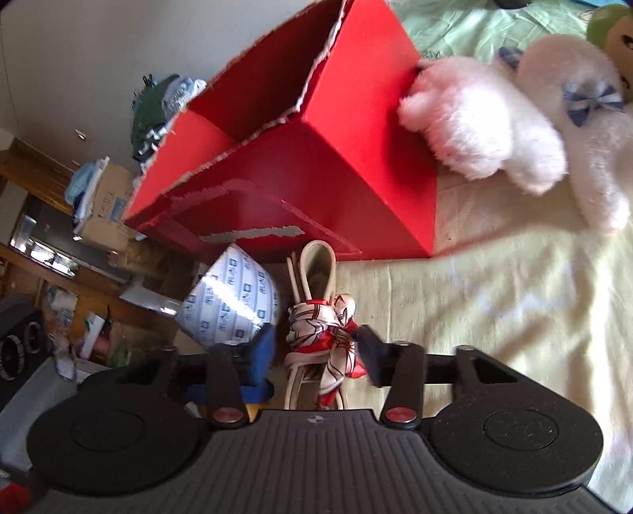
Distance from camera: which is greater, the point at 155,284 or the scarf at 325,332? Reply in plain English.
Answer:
Seen from the camera, of the point at 155,284 and the scarf at 325,332 the further one is the point at 155,284.
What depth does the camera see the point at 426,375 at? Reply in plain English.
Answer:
Judging by eye, the point at 426,375 is 7.4 centimetres from the camera.
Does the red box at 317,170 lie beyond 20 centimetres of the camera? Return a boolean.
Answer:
false
